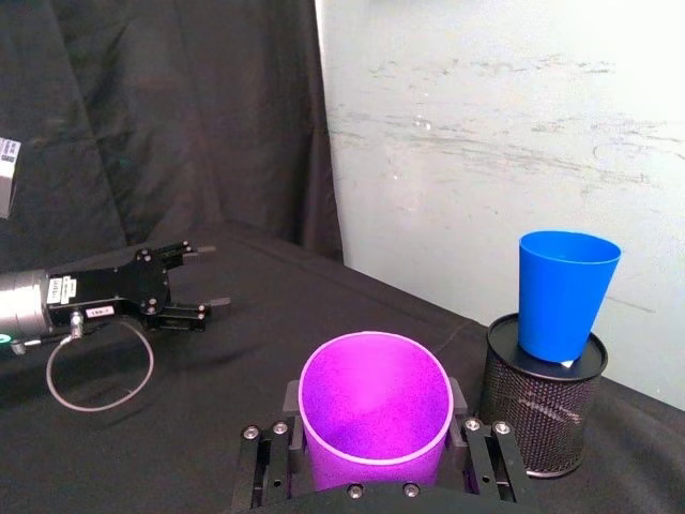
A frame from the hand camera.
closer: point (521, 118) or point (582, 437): point (582, 437)
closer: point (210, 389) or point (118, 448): point (118, 448)
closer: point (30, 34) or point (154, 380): point (154, 380)
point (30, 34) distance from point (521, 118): 0.76 m
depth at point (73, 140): 0.68 m
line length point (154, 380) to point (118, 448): 0.09 m
